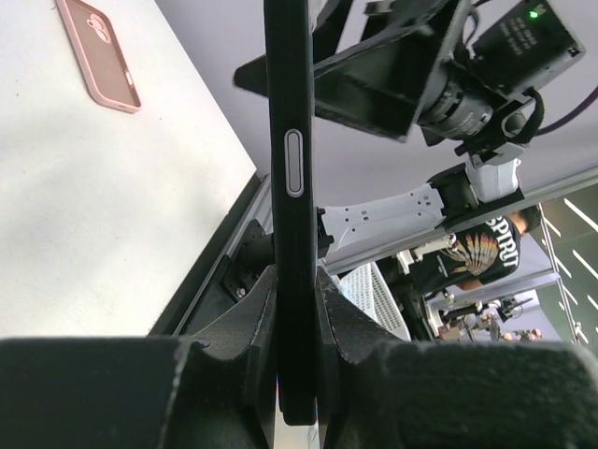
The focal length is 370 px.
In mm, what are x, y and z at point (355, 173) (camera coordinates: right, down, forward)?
(126, -133, 858)

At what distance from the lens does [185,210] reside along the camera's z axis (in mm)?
528

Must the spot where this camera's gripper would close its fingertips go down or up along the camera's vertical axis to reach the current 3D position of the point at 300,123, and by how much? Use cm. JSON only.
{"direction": "up", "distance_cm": 4.8}

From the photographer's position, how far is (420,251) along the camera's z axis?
2.174m

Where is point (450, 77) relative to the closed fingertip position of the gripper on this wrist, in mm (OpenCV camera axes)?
(119, -137, 137)

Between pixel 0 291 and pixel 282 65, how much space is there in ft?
0.993

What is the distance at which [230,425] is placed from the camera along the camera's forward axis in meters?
0.057

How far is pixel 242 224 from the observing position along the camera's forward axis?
65.1 centimetres

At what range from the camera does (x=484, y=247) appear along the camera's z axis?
2129mm

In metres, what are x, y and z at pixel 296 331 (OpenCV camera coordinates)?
(-0.002, 0.031, 0.114)

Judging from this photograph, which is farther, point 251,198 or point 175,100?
point 251,198

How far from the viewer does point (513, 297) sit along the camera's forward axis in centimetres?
314.9

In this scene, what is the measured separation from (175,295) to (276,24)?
0.401m

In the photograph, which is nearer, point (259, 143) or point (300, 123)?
point (300, 123)

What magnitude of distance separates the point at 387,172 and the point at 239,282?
46.1 cm

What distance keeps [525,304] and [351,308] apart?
4.080 meters

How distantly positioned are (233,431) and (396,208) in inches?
21.05

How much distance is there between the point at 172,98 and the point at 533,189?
768 mm

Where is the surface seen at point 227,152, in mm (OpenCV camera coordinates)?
(-144, -150, 713)

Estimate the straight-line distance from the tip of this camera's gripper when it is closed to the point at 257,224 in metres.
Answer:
0.550

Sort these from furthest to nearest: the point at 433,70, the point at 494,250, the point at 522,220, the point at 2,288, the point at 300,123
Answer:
the point at 494,250 > the point at 522,220 > the point at 2,288 > the point at 433,70 > the point at 300,123

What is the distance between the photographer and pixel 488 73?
0.932ft

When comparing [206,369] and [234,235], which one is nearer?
[206,369]

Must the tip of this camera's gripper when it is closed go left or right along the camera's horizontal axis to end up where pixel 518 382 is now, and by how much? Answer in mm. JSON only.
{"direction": "right", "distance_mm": 21}

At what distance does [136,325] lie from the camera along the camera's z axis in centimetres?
37.9

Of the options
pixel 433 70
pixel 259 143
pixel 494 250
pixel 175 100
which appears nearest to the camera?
pixel 433 70

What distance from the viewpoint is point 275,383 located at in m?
0.104
